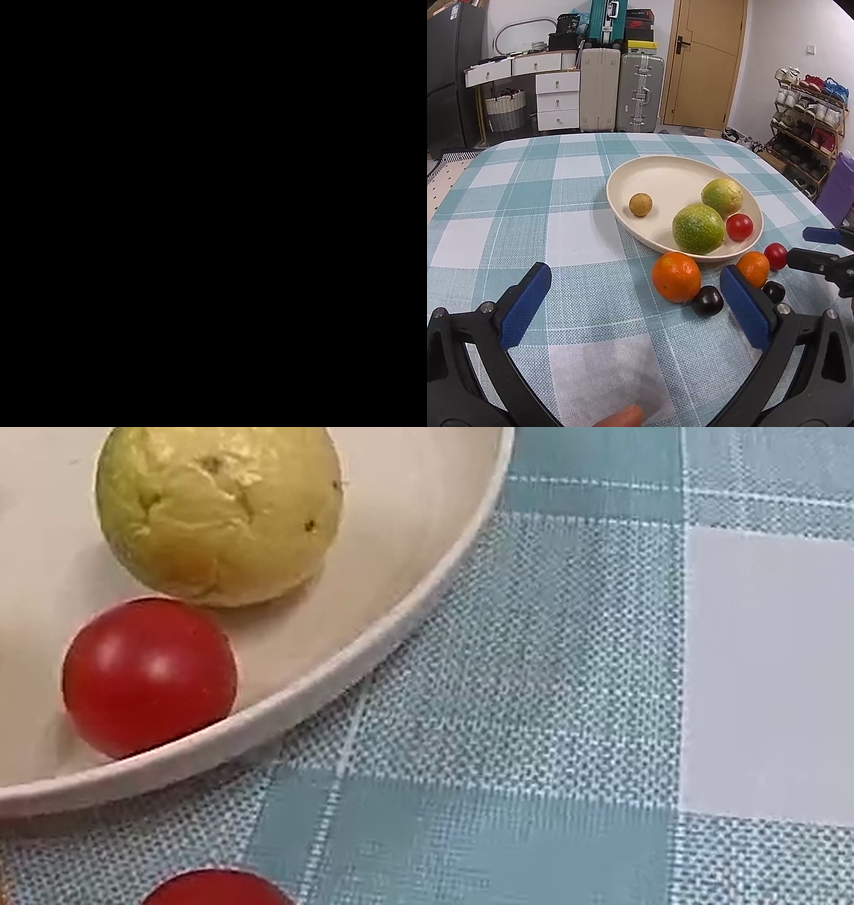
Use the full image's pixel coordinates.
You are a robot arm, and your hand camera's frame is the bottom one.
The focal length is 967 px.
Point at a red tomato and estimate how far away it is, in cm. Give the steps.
Pixel: (149, 676)
Edge pixels: (63, 702), (229, 646)
Size in the image = √((229 - 63)² + (702 - 646)²) = 175 px
Actual size ≈ 3.1 cm
Distance from the camera = focal length × actual size / size in the image = 967 × 3.1 / 175 = 17.1 cm
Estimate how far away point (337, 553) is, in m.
0.21
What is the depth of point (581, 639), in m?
0.19
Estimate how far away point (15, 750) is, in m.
0.19
